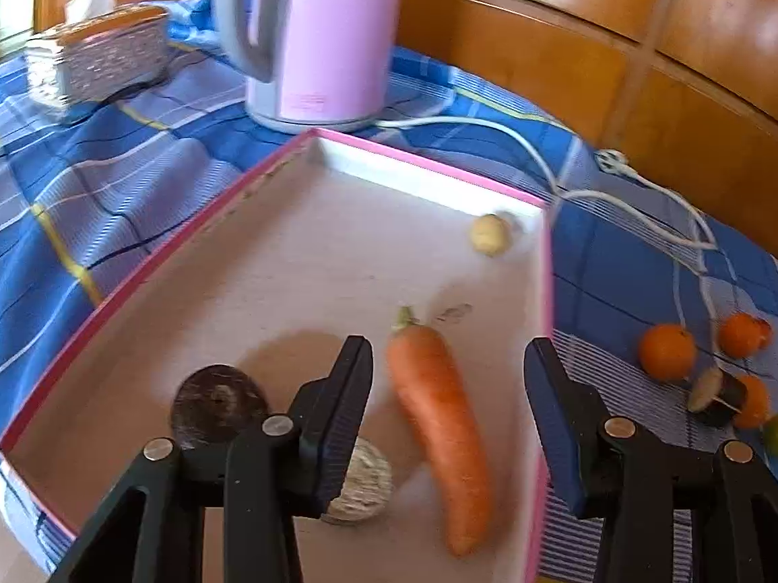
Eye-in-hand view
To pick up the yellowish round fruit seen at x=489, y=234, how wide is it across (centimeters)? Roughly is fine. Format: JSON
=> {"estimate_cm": 3}
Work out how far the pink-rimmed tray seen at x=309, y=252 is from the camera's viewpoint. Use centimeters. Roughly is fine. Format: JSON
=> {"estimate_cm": 23}
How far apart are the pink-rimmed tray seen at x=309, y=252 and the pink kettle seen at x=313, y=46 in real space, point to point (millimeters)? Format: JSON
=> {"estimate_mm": 185}
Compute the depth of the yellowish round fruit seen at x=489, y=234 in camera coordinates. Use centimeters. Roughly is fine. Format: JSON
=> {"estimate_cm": 27}
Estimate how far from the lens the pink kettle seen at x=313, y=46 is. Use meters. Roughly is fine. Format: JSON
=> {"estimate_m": 0.31}
